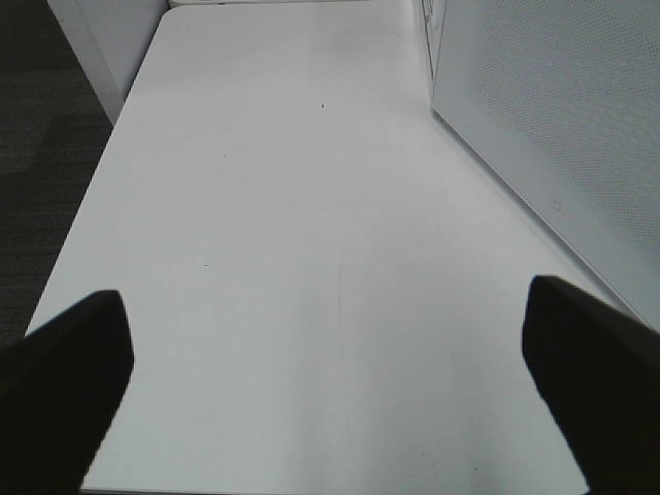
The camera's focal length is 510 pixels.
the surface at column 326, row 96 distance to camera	22.5 inches.
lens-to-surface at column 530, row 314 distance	4.7 inches.
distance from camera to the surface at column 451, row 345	15.0 inches.
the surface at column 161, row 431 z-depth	14.0 inches.
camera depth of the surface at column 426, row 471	13.0 inches.
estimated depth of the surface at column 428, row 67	23.3 inches.
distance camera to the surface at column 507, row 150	17.4 inches.
